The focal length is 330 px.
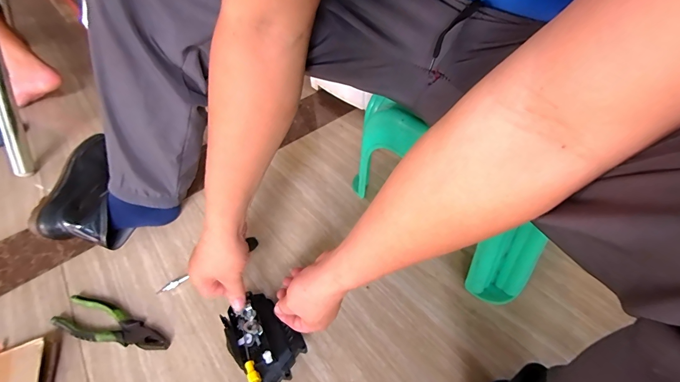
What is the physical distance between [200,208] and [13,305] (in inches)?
12.93

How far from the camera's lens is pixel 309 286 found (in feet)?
1.17

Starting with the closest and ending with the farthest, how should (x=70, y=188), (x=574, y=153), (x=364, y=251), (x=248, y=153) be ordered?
(x=574, y=153)
(x=364, y=251)
(x=248, y=153)
(x=70, y=188)

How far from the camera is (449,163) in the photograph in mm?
217

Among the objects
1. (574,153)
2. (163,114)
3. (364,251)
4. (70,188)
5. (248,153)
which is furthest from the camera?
(70,188)

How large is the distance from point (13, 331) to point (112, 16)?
0.51 meters

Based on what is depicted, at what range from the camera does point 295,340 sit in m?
0.43

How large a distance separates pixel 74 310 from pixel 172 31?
47.6cm

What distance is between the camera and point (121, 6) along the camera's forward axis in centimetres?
37.4

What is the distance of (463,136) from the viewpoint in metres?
0.21

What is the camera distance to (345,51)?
366mm

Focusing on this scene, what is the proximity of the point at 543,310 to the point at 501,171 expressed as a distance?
403 millimetres

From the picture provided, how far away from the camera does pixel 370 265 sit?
30.0cm

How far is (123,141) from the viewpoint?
0.48 m

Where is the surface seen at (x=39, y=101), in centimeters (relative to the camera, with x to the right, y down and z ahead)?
(-96.1, -28.4, 104.2)

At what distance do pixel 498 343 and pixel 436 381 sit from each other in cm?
10.4

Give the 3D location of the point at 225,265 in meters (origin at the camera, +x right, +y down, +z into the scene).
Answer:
(-0.142, 0.092, 0.404)

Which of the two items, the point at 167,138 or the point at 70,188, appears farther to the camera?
the point at 70,188

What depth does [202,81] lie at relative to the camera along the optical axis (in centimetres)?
43.0

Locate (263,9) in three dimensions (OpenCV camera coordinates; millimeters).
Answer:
(-68, -160, 288)

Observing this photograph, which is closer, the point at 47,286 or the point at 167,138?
the point at 167,138

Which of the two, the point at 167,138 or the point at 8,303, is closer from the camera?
the point at 167,138

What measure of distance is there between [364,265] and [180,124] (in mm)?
358
